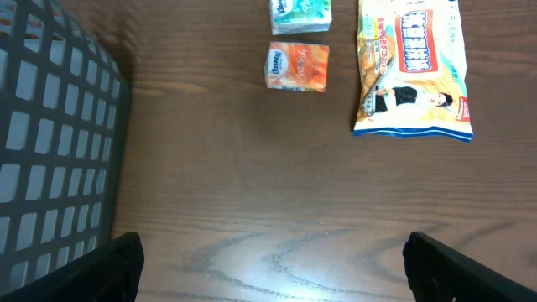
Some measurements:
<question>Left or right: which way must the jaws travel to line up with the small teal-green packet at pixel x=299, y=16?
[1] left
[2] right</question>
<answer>[2] right</answer>
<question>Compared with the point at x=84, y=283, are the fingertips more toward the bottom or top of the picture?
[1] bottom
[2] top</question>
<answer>[2] top</answer>
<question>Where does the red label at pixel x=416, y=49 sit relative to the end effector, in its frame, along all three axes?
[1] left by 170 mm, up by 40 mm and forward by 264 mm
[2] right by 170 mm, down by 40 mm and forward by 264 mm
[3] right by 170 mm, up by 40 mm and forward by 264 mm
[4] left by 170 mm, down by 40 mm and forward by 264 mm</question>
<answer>[3] right by 170 mm, up by 40 mm and forward by 264 mm</answer>
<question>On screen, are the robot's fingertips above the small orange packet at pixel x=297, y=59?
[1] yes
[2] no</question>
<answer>[2] no</answer>
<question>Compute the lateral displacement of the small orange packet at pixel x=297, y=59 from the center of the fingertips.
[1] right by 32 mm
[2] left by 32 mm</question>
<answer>[1] right by 32 mm</answer>
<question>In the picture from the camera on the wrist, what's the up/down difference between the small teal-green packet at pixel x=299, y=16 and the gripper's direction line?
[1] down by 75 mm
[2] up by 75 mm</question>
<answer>[2] up by 75 mm</answer>
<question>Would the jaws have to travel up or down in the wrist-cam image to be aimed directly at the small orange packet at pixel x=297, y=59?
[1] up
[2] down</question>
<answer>[1] up</answer>
